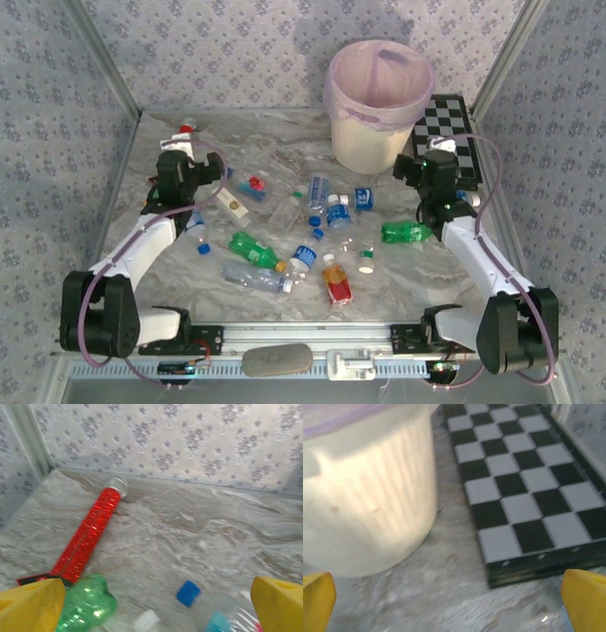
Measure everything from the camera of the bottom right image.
I need to know whether the black-and-white checkerboard at pixel <534, 482> is less than 6 in from the hand's fingertips. (Y/N)
N
How far must the jaws travel forward to reach the level of the bin at pixel <344, 488> (inches)?
3.2 in
Figure out whether the bin at pixel <344, 488> lies left or right of the hand.
left
